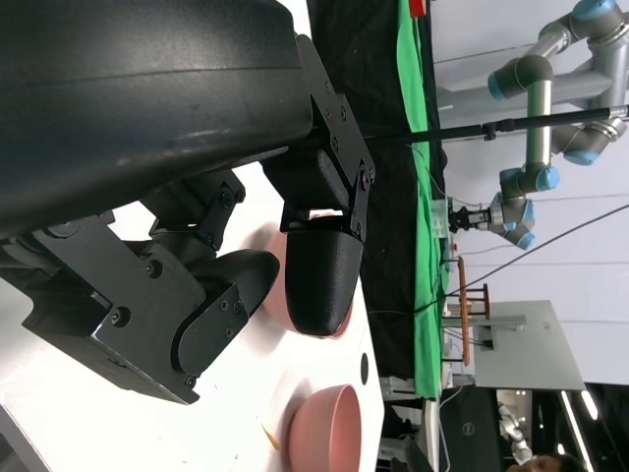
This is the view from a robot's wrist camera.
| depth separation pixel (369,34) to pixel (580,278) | 118.5 centimetres |
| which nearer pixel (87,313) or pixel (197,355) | pixel (87,313) |
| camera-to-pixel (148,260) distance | 8.7 centimetres |
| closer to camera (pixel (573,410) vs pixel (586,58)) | pixel (586,58) |
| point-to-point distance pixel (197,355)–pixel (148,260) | 2.8 centimetres |
